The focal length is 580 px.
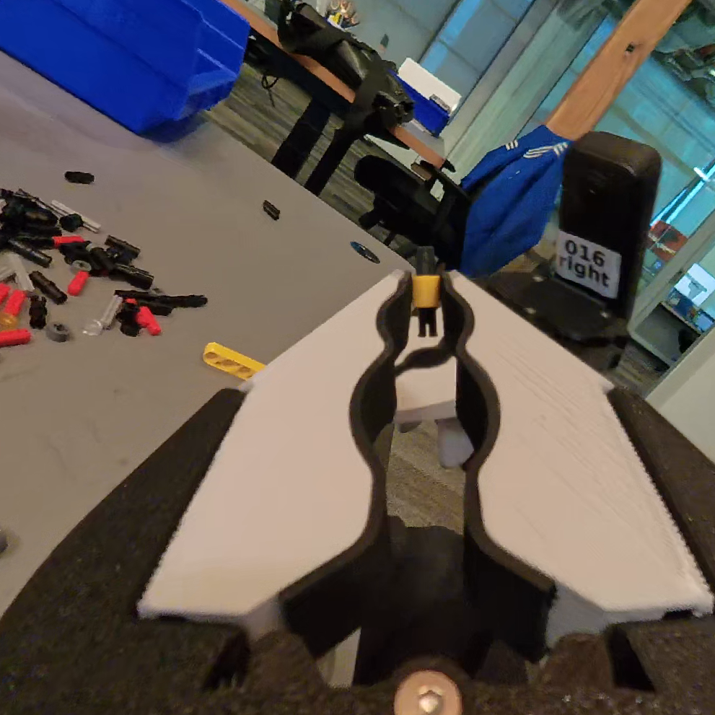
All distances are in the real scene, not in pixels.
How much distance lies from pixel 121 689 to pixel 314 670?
0.018m

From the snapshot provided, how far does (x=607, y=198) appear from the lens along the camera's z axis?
0.843ft

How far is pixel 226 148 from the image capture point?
1.900 ft

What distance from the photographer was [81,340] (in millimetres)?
243

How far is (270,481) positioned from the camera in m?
0.081

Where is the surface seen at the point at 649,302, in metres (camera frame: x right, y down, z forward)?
(1.996, -0.377, 3.692)

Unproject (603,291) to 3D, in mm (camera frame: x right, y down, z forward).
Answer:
(132, -35, 292)

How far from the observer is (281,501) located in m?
0.079

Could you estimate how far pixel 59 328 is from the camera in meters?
0.237

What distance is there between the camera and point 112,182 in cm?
36.9

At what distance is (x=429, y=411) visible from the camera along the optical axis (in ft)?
0.737

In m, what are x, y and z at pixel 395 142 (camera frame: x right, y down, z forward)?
(0.122, -0.623, 1.650)

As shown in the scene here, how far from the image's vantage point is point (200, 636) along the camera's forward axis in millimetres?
65

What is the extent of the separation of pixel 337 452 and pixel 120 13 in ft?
1.440
